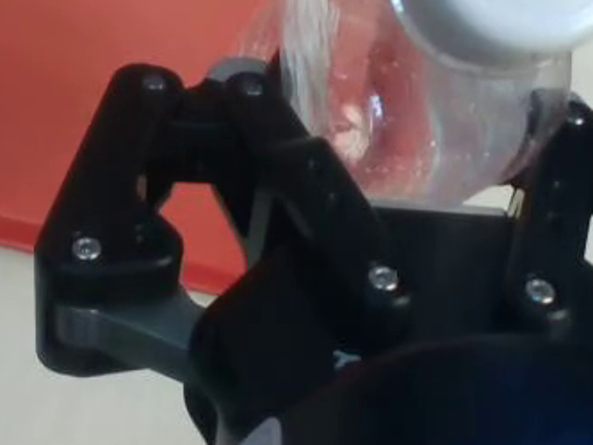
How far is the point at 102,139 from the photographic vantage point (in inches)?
6.88

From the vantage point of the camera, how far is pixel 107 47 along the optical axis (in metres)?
0.446

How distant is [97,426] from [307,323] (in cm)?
35.9

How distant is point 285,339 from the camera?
141 mm

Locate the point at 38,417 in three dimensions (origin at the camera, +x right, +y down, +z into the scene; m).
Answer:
(-0.112, 0.084, 0.466)

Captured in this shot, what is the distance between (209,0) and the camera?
0.464 meters

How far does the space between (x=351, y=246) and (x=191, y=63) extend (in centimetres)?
33.3

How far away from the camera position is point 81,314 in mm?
153

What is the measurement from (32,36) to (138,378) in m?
0.160

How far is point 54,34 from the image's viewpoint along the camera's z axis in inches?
17.05

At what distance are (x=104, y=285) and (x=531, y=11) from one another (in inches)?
2.90

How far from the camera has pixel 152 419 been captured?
49.6cm

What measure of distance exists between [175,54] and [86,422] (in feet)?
0.548

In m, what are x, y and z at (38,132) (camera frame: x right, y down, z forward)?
(-0.106, -0.037, 0.438)

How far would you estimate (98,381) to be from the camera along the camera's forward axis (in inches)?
18.79

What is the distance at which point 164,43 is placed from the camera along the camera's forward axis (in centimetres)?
45.8

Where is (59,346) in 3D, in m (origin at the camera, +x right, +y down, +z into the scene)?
(-0.035, 0.018, 0.158)
